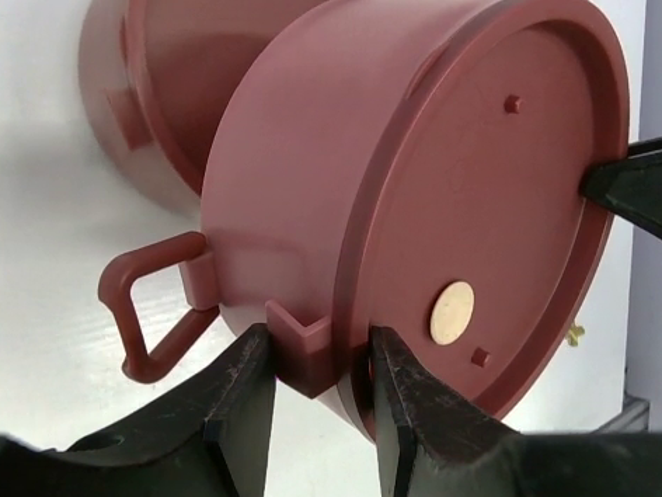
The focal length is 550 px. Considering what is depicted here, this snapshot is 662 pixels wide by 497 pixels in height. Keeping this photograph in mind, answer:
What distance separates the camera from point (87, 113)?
0.268m

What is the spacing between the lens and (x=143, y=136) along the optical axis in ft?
0.671

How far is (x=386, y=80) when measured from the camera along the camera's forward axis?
0.123 m

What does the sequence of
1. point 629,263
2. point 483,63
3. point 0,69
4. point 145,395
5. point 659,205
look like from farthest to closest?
1. point 629,263
2. point 145,395
3. point 0,69
4. point 659,205
5. point 483,63

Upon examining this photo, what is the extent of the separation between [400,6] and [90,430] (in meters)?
0.258

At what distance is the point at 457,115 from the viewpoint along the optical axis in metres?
0.141

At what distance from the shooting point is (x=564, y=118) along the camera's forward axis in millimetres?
178

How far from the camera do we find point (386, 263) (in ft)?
0.462

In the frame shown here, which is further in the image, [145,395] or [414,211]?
[145,395]

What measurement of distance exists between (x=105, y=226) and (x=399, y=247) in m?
0.193

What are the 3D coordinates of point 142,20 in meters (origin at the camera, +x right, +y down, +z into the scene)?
(-0.065, -0.079, 0.195)

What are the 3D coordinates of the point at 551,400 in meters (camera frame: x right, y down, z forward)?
(0.237, 0.163, 0.574)

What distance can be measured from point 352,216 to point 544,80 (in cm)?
8.5

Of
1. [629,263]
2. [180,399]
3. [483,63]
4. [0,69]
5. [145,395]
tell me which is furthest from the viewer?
[629,263]

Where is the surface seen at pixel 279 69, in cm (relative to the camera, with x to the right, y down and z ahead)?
(-1.4, -4.8, 15.0)

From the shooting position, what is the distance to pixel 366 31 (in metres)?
0.139

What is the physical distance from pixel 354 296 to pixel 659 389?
743 mm

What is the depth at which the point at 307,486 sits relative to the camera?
0.370 meters

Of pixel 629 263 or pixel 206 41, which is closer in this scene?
pixel 206 41

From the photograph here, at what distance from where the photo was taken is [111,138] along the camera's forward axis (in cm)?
26.0

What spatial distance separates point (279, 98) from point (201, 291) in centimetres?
6.0

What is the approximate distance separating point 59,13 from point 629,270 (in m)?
0.642

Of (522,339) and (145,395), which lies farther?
(145,395)
